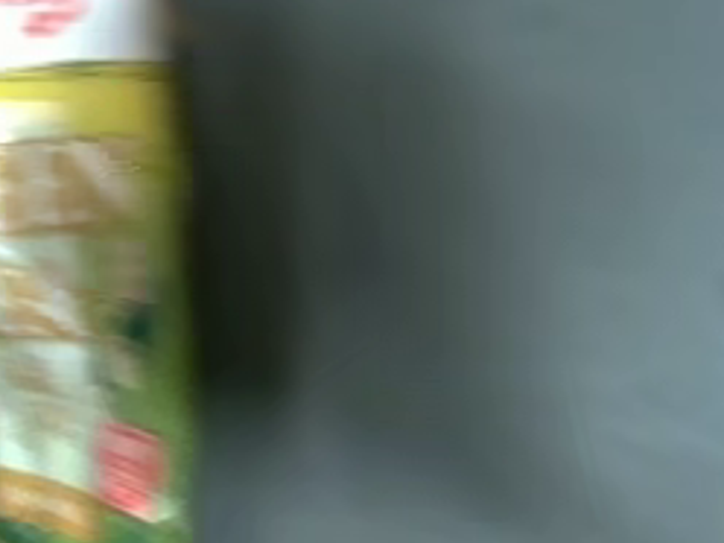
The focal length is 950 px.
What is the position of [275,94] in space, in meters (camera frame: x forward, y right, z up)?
(0.178, -0.017, 0.033)

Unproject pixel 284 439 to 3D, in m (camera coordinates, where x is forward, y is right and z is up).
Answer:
(0.184, -0.015, -0.033)

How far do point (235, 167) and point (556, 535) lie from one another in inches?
3.61

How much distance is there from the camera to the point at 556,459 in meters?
0.184

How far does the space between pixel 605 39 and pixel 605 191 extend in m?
0.027

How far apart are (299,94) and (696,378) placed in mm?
88

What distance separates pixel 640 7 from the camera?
0.178 meters

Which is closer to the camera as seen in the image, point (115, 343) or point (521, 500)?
point (115, 343)

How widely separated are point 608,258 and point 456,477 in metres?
0.049

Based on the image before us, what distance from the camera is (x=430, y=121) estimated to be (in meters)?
0.179

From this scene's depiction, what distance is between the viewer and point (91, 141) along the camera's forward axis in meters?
0.138

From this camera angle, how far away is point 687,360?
0.600 feet

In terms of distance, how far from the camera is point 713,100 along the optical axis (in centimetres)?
17.9

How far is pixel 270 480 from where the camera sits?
0.184 m

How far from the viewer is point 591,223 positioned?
0.181 metres

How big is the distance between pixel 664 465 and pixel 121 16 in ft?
0.410

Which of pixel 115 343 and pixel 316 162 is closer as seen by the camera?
pixel 115 343

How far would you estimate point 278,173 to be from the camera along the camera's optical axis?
0.180 meters

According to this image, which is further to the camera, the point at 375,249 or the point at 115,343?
the point at 375,249

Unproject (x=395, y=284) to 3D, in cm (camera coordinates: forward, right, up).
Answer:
(18.1, 0.5, -0.3)

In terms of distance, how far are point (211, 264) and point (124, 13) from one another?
57 millimetres
